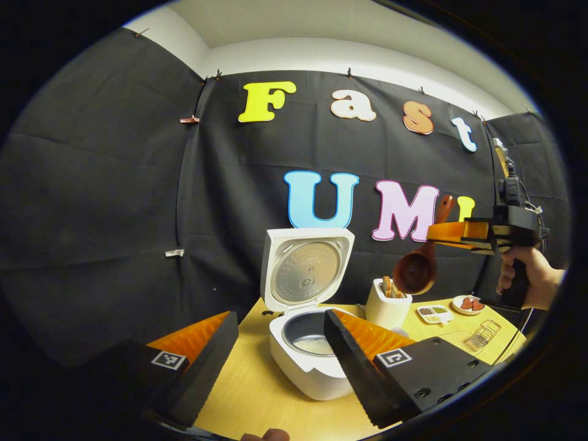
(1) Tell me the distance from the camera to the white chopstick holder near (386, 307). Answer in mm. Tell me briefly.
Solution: 533 millimeters from the camera.
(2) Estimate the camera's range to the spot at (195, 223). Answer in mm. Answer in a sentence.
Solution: That's 833 millimeters.
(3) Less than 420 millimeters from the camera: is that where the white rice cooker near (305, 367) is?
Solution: Yes
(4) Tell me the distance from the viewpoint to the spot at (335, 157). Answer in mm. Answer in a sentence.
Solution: The depth is 829 millimeters.
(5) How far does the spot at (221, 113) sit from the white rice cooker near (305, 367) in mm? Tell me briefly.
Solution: Around 1165 millimeters.
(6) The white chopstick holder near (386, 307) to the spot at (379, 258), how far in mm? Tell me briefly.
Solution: About 341 millimeters, straight-line.
